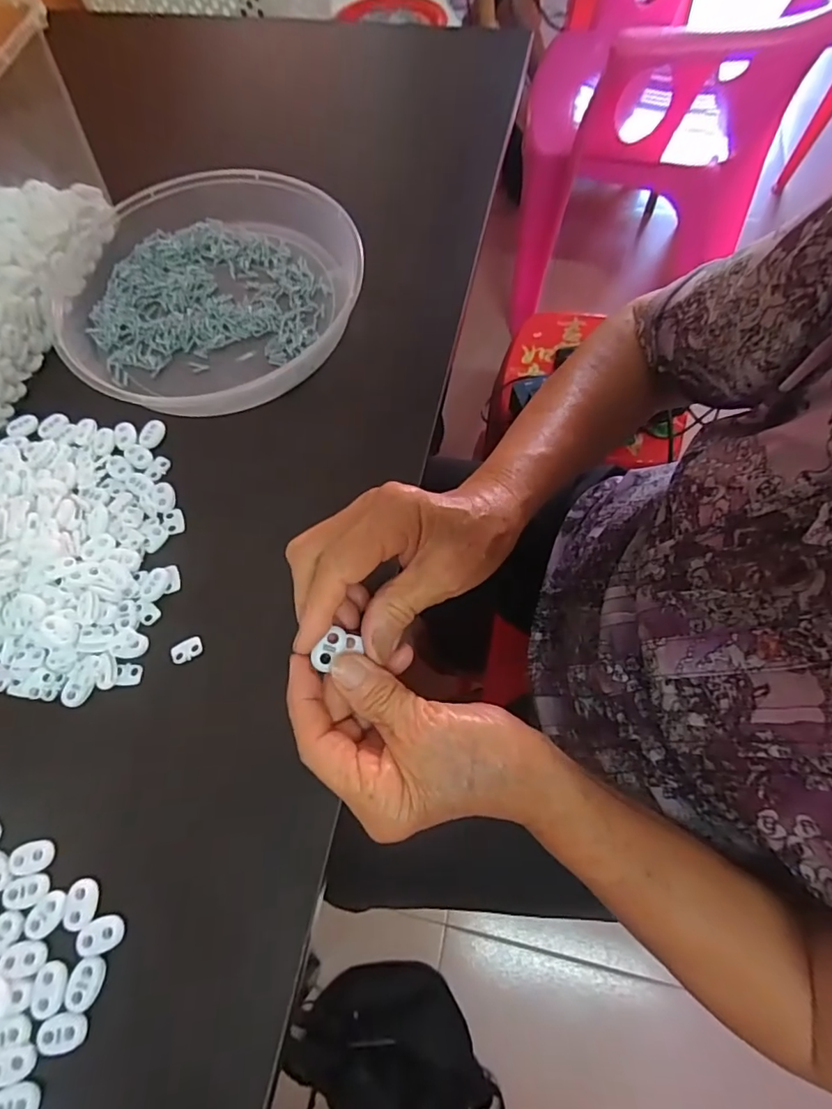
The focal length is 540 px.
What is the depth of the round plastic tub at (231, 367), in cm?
42.4
